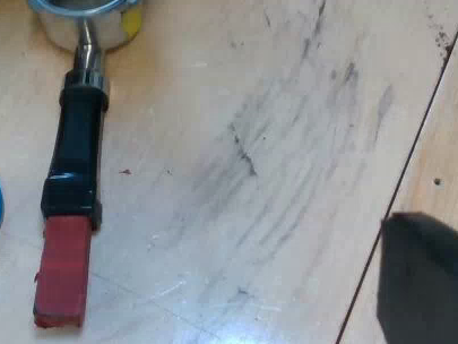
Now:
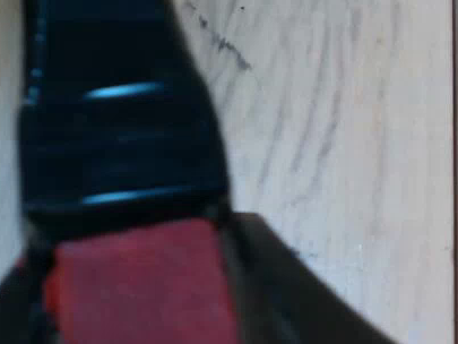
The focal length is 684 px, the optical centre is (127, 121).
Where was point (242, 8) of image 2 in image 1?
[264, 138]
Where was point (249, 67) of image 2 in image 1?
[255, 175]
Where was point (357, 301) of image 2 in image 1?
[271, 331]
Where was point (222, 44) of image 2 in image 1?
[243, 156]
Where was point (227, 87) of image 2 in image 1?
[238, 183]
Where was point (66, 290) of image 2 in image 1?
moved
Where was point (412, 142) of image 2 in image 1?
[341, 250]
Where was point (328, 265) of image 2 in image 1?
[261, 305]
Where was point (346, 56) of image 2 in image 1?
[319, 186]
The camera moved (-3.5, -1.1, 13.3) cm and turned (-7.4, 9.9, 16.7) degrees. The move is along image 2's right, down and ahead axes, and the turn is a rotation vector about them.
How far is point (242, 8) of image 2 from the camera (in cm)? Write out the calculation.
Match in image 1: (264, 138)
Lens distortion: small
Corrected for the turn = (264, 138) rotated by (7.4, -9.9, -16.7) degrees = (132, 28)
Parallax in x = 132 − 242 = -110 px
Pixels from centre = 132 − 127 = 5 px
Depth = (focal length × move right − pixels from centre × move ahead) / parallax = (684 × (-3.5) − 5 × 13.3) / (-110) = (-2394 − 66.5) / (-110) = -2460.5 / (-110) = 22.4 cm
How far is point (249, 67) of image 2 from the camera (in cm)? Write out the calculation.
Match in image 1: (255, 175)
Lens distortion: small
Corrected for the turn = (255, 175) rotated by (7.4, -9.9, -16.7) degrees = (134, 66)
Parallax in x = 134 − 249 = -115 px
Pixels from centre = 134 − 127 = 7 px
Depth = (focal length × move right − pixels from centre × move ahead) / parallax = (684 × (-3.5) − 7 × 13.3) / (-115) = (-2394 − 93.1) / (-115) = -2487.1 / (-115) = 21.6 cm
